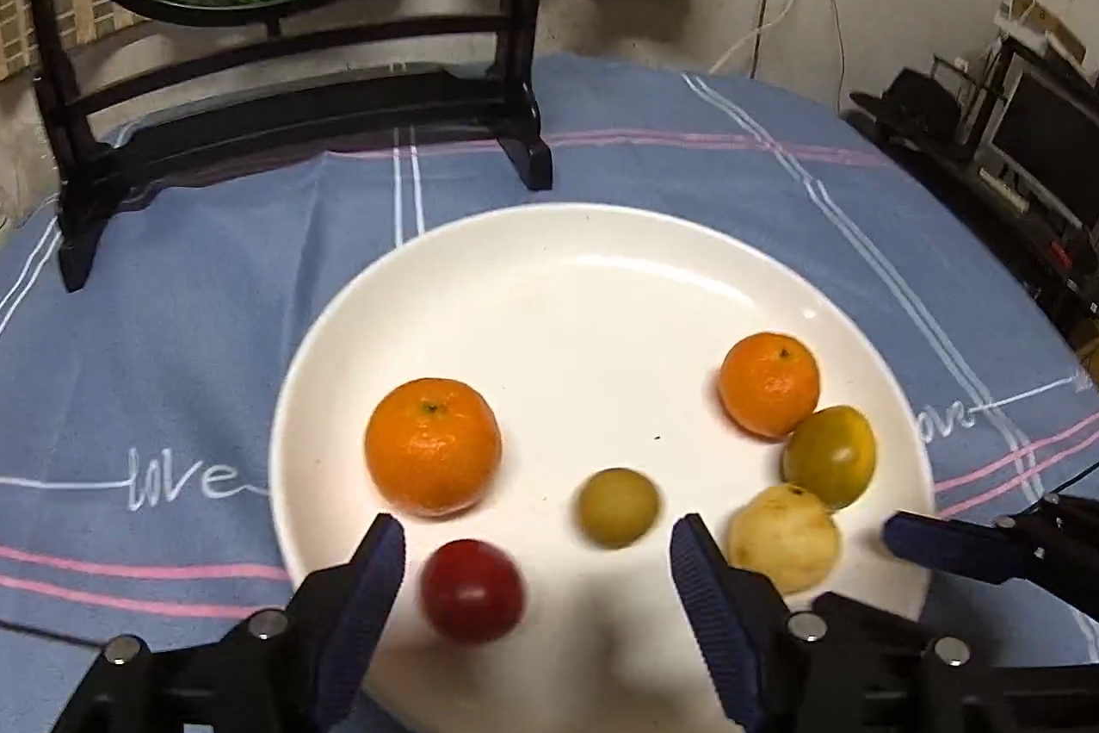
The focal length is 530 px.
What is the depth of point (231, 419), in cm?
19.3
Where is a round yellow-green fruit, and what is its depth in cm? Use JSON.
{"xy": [829, 455], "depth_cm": 17.1}
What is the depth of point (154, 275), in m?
0.25
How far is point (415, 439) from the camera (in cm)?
15.6
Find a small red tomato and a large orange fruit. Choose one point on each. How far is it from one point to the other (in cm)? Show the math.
Small red tomato: at (471, 583), depth ~ 13.7 cm
Large orange fruit: at (432, 439), depth ~ 15.7 cm
Difference in the image plane ~ 4.0 cm
Depth difference = 15.7 - 13.7 = 2.0 cm
Distance = sqrt(difference in the image plane**2 + depth difference**2) = sqrt(4.0**2 + 2.0**2) = 4.5 cm
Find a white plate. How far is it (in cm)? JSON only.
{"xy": [595, 322], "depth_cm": 24.3}
